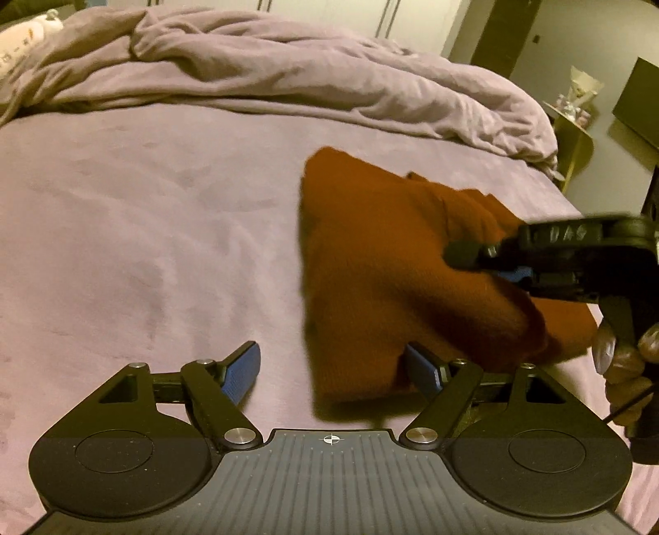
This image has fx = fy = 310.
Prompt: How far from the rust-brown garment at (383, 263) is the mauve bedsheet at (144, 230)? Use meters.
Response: 0.197 m

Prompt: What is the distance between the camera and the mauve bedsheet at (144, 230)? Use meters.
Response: 0.225 m

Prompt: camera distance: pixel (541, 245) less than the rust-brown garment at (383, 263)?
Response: yep

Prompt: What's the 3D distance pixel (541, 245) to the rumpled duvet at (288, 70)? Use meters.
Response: 0.488 m

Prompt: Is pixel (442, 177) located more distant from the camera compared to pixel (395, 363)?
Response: yep

